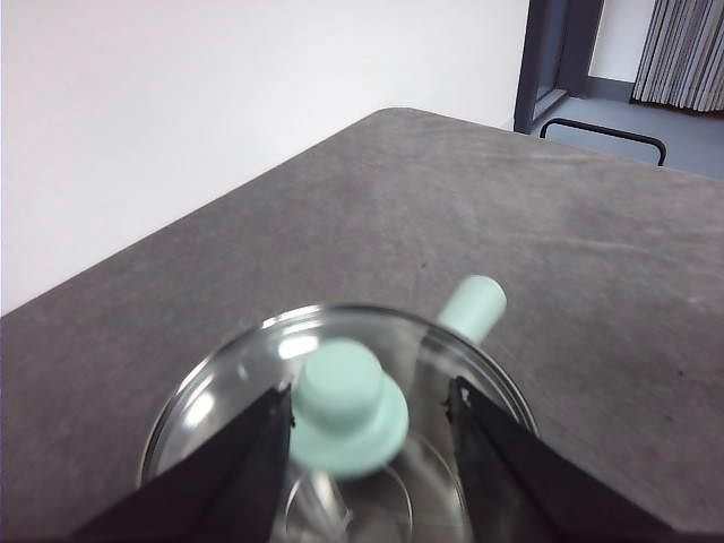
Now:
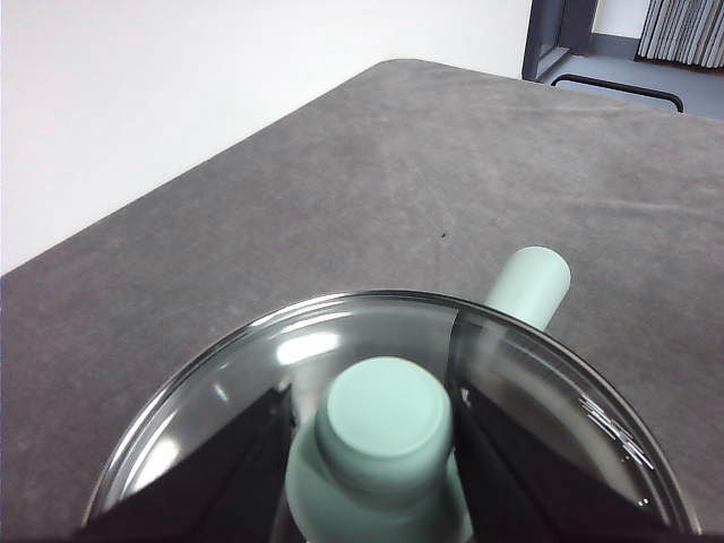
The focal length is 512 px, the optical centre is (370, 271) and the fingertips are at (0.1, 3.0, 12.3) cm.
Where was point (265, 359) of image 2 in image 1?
[269, 354]
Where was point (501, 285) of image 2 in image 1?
[450, 306]
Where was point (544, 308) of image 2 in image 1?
[481, 325]
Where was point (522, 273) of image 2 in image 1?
[466, 297]
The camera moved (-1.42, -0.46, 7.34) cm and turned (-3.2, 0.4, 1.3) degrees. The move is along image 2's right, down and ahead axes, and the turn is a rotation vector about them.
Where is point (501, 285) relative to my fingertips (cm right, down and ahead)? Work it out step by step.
Same point in image 1: (450, 306)
Lens distortion: small
With the camera's turn undone = (450, 306) rotated by (3.2, -0.4, -1.3) degrees = (447, 276)
Disparity in x = 447 - 501 = -54 px
Pixels from centre = 447 - 370 = 77 px
Depth = (focal length * move right - pixels from centre * move ahead) / disparity = (512 * (-1.42) - 77 * 7.34) / (-54) = (-727.04 - 565.18) / (-54) = -1292.22 / (-54) = 23.9 cm
Right of the camera = (x - centre x) * depth / focal length = (501 - 370) * 23.9 / 512 = 6.1 cm
Down from the camera = (y - centre y) * depth / focal length = (285 - 271) * 23.9 / 512 = 0.7 cm
Offset = (right, down, depth) - fingertips = (6.1, 0.7, 23.9) - (0.1, 3.0, 12.3) = (6.0, -2.3, 11.6) cm
Between the fingers? no
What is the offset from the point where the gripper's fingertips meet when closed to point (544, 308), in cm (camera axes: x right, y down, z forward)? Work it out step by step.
Same point in image 1: (481, 325)
Lens distortion: small
With the camera's turn undone = (481, 325) rotated by (3.2, -0.4, -1.3) degrees = (478, 294)
Disparity in x = 478 - 544 = -66 px
Pixels from centre = 478 - 370 = 108 px
Depth = (focal length * move right - pixels from centre * move ahead) / disparity = (512 * (-1.42) - 108 * 7.34) / (-66) = (-727.04 - 792.72) / (-66) = -1519.76 / (-66) = 23.0 cm
Right of the camera = (x - centre x) * depth / focal length = (544 - 370) * 23.0 / 512 = 7.8 cm
Down from the camera = (y - centre y) * depth / focal length = (308 - 271) * 23.0 / 512 = 1.7 cm
Offset = (right, down, depth) - fingertips = (7.8, 1.7, 23.0) - (0.1, 3.0, 12.3) = (7.7, -1.3, 10.7) cm
Between the fingers? no
